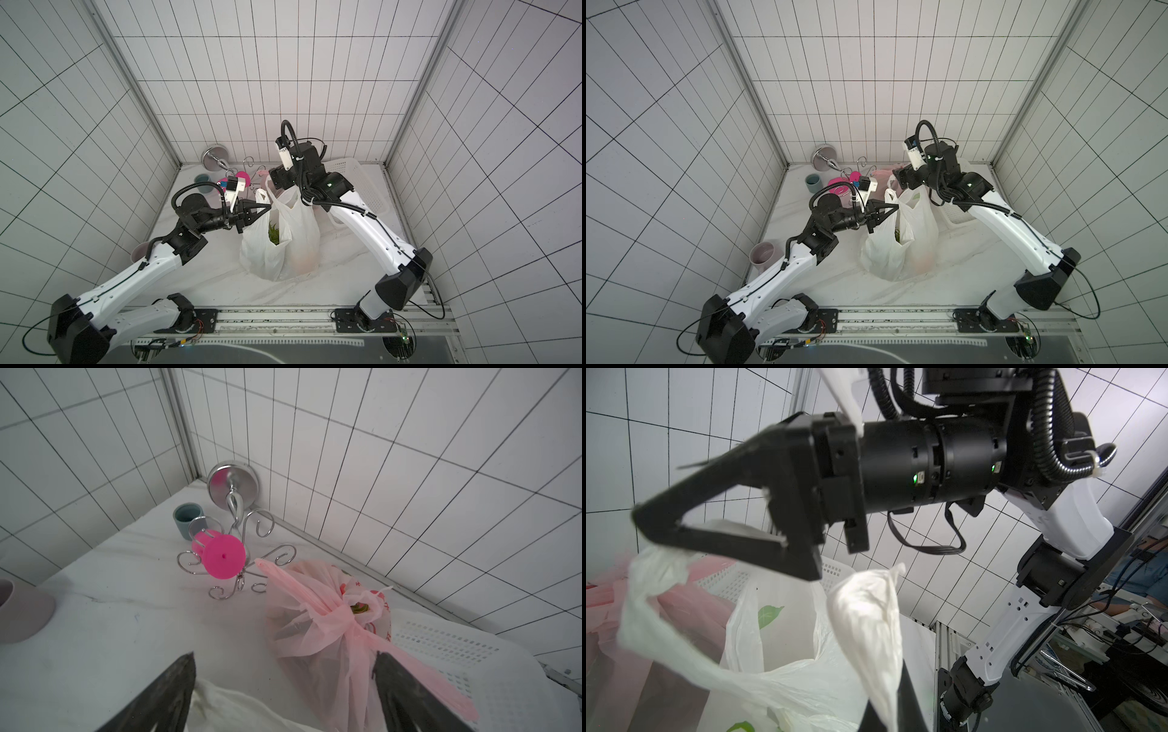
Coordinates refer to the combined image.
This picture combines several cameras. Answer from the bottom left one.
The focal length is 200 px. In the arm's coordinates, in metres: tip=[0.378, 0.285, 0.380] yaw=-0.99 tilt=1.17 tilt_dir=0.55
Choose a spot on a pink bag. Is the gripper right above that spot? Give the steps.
Pink bag: pixel (331, 619)
Where the gripper would land: (265, 718)
Error right in the image ≈ 0.078 m
Error up in the image ≈ 0.089 m
Image right, in the arm's axes = (cos(yaw), sin(yaw)) = (cos(-0.99), sin(-0.99)) = (0.549, -0.836)
Image up, in the arm's axes = (-sin(yaw), cos(yaw)) = (0.836, 0.549)
Move = error right · image right + error up · image up = 0.078 · (0.549, -0.836) + 0.089 · (0.836, 0.549) = (0.117, -0.016) m
New position = tip + move = (0.378, 0.285) + (0.117, -0.016) = (0.495, 0.269) m
Length of the move = √(0.117² + (-0.016)²) = 0.118 m
Lined up (within 0.02 m)? 0.118 ≥ 0.02, so no
